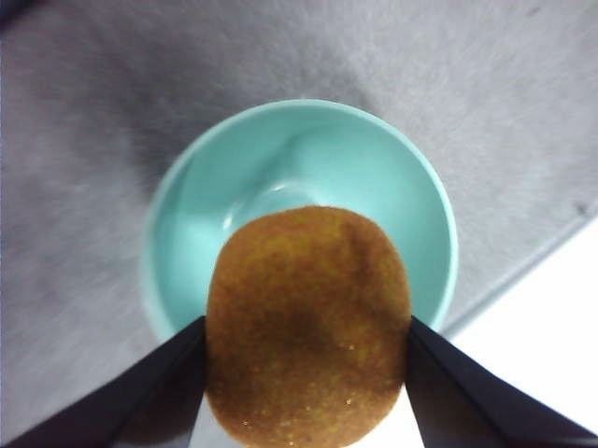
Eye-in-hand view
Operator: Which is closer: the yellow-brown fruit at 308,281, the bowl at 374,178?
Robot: The yellow-brown fruit.
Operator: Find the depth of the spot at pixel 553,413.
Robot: Around 7.3 cm.
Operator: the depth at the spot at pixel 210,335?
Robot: Around 10.5 cm.
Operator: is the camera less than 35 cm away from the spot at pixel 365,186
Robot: Yes.
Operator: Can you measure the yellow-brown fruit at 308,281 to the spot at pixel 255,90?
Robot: Around 13.6 cm.
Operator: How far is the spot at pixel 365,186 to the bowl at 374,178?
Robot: Around 0.7 cm.
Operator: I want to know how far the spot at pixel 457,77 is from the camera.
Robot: Around 21.6 cm.
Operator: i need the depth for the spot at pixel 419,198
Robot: Around 17.3 cm.
